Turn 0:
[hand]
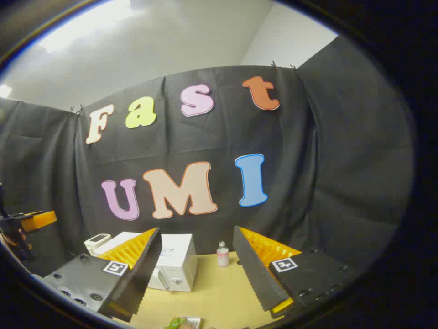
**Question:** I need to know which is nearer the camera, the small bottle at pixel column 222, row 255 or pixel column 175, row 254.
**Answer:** Of the small bottle at pixel column 222, row 255 and pixel column 175, row 254, the shallower in depth is pixel column 175, row 254.

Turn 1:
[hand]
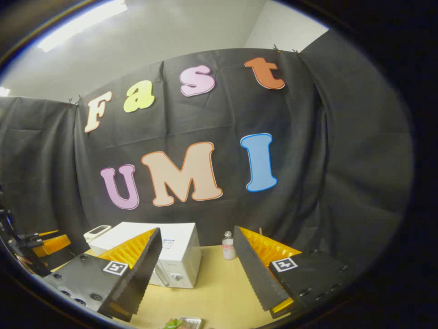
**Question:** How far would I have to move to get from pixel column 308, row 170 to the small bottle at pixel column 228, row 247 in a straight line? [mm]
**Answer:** The actual distance between pixel column 308, row 170 and the small bottle at pixel column 228, row 247 is close to 606mm.

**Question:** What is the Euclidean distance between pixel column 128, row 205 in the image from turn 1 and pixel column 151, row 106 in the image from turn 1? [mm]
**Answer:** Pixel column 128, row 205 in the image from turn 1 and pixel column 151, row 106 in the image from turn 1 are 648mm apart.

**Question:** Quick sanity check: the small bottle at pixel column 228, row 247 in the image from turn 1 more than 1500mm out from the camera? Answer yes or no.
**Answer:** No

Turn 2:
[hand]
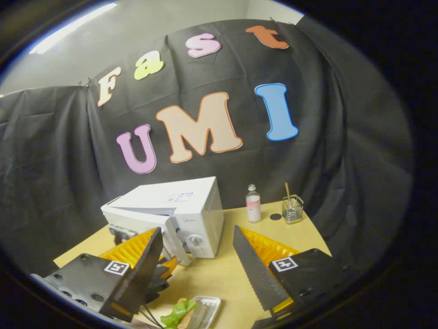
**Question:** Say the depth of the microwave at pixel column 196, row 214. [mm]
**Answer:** The range from the camera to the microwave at pixel column 196, row 214 is 367mm.

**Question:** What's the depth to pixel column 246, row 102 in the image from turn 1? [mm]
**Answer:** From where the picture was taken, pixel column 246, row 102 in the image from turn 1 is about 668mm away.

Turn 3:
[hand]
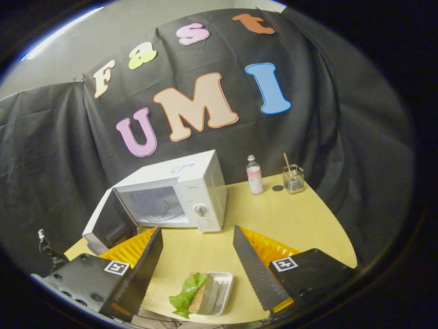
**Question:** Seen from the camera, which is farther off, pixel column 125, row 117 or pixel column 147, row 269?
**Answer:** Ranking pixel column 125, row 117 and pixel column 147, row 269 by depth, the farther comes out as pixel column 125, row 117.

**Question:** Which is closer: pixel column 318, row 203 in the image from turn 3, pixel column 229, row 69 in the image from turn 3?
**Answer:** Between pixel column 318, row 203 in the image from turn 3 and pixel column 229, row 69 in the image from turn 3, the one that comes first in depth is pixel column 318, row 203 in the image from turn 3.

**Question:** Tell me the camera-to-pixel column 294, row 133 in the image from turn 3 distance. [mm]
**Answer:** Looking through the camera, pixel column 294, row 133 in the image from turn 3 is about 670mm away.

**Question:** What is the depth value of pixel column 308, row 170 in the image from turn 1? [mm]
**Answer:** The camera is separated from pixel column 308, row 170 in the image from turn 1 by 704mm.

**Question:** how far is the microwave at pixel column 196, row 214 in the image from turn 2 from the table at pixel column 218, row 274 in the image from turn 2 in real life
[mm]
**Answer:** A string stretched from the table at pixel column 218, row 274 in the image from turn 2 to the microwave at pixel column 196, row 214 in the image from turn 2 would measure 243mm.

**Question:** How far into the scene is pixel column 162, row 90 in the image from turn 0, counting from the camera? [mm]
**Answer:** Pixel column 162, row 90 in the image from turn 0 lies at roughly 763mm from the camera.

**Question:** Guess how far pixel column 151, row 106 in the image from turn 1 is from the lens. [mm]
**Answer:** Pixel column 151, row 106 in the image from turn 1 lies at roughly 670mm from the camera.

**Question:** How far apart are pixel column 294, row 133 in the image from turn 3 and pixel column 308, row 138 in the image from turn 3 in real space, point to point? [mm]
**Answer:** The distance of pixel column 294, row 133 in the image from turn 3 from pixel column 308, row 138 in the image from turn 3 is about 96mm.

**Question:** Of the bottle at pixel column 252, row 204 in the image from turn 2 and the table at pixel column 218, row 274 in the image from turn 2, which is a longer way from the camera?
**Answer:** Measured from the camera, the farther of the bottle at pixel column 252, row 204 in the image from turn 2 and the table at pixel column 218, row 274 in the image from turn 2 is the bottle.

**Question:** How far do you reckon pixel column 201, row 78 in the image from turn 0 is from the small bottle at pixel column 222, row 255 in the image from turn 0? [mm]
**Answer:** The distance separating pixel column 201, row 78 in the image from turn 0 and the small bottle at pixel column 222, row 255 in the image from turn 0 is roughly 1166mm.

